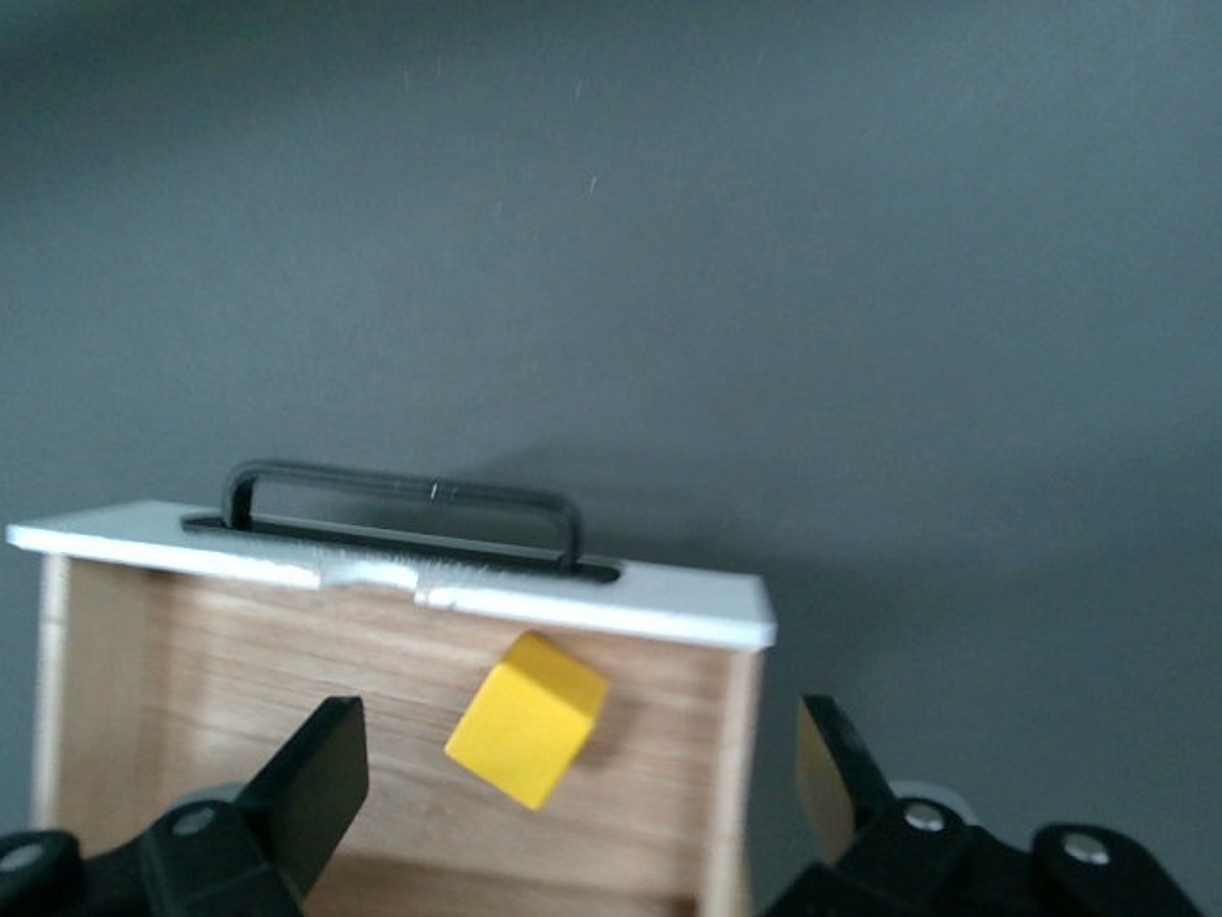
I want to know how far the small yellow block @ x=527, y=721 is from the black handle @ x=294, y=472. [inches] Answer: ~6 inches
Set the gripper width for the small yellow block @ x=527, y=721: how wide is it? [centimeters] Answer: Close to 5 centimeters.
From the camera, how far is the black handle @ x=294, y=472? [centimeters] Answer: I'd estimate 33 centimeters.
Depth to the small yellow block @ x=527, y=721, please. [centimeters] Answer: It's roughly 31 centimeters from the lens.
